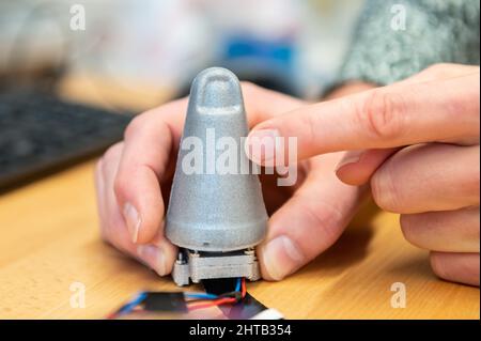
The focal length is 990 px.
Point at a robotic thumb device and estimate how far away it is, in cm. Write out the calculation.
Pixel: (215, 187)
Opposite edges: (215, 67), (215, 277)
Apparent size = 277 - 67 = 210 px
Physical size ≈ 8.1 cm
Depth = focal length × physical size / apparent size = 990 × 8.1 / 210 = 38.2 cm
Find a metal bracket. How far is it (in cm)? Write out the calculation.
Pixel: (215, 266)
Opposite edges: (173, 268), (258, 263)
Apparent size = √((258 - 173)² + (268 - 263)²) = 85 px
Physical size ≈ 3.3 cm
Depth = focal length × physical size / apparent size = 990 × 3.3 / 85 = 38.4 cm
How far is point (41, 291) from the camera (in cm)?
40.4
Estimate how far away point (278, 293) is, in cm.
39.3
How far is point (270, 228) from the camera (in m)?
0.402
